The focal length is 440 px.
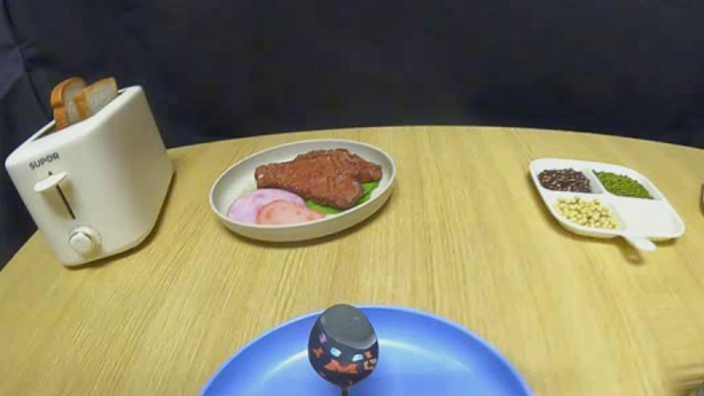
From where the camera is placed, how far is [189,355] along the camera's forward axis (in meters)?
0.289

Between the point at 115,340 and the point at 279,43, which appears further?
the point at 279,43

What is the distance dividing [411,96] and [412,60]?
7.3 centimetres

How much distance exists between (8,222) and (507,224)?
93.9cm

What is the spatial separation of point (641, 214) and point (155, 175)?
54.4cm

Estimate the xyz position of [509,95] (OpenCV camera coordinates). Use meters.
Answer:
(0.256, -0.211, 0.693)

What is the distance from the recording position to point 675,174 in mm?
493

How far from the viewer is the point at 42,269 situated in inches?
16.77

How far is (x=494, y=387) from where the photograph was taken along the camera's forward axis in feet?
0.748

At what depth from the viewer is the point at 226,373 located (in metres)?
0.238

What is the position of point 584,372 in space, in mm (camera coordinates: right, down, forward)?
(160, 124, 244)

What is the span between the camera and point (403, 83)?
0.712 m

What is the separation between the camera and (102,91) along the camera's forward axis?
0.442m

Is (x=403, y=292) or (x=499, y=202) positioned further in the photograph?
(x=499, y=202)

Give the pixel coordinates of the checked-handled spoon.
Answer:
(347, 379)

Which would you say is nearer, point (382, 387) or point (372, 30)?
point (382, 387)

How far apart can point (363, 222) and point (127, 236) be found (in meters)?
0.247

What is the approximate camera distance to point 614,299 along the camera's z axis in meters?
0.304
